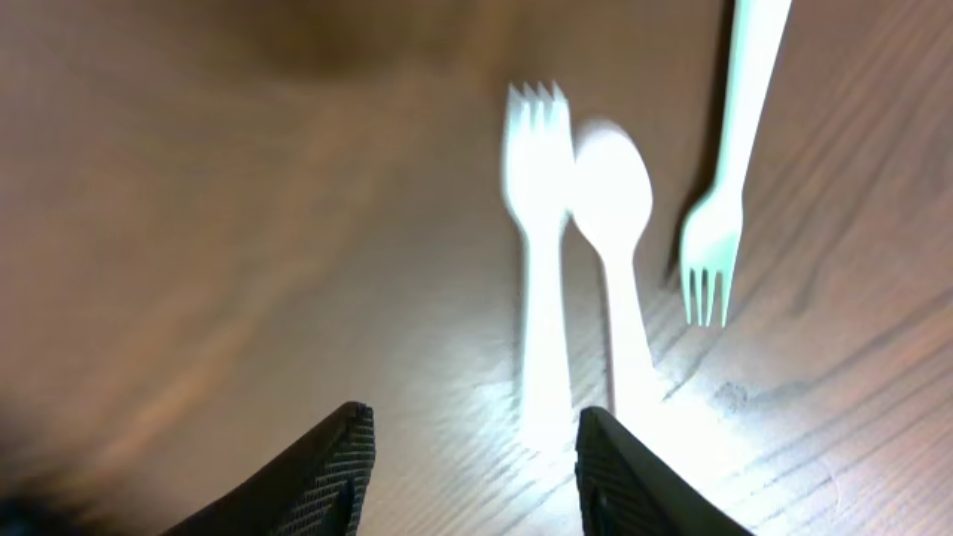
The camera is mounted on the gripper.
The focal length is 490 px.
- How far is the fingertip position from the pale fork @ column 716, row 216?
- About 15.9 centimeters.
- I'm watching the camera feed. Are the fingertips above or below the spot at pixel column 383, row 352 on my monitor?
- Below.
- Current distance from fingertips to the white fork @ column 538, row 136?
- About 13.9 centimeters.
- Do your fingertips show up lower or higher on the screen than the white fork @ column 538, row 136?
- Lower.
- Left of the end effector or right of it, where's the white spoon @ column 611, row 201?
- Right.
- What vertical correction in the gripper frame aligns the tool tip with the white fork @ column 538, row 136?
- Up by 3.7 centimeters.
